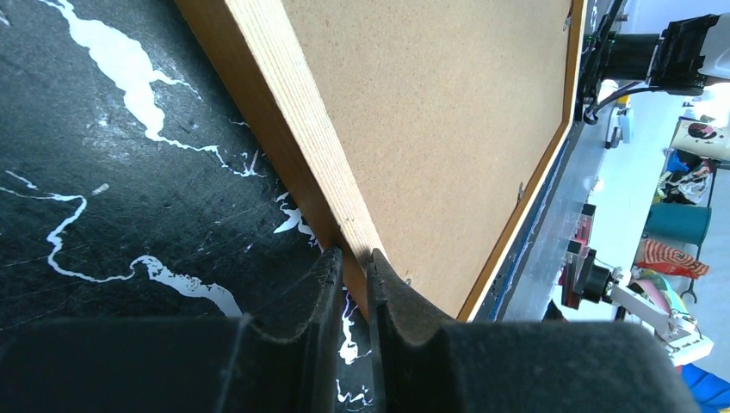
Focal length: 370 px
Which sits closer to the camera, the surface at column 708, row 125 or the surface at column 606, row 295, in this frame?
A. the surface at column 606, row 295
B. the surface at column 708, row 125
A. the surface at column 606, row 295
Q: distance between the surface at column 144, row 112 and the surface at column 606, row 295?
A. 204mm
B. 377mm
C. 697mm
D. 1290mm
D. 1290mm
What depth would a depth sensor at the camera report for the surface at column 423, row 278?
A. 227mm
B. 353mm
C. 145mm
A. 227mm
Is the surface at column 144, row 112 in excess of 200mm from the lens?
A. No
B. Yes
A. No
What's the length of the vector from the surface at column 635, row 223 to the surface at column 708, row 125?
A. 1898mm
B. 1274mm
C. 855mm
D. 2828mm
C. 855mm
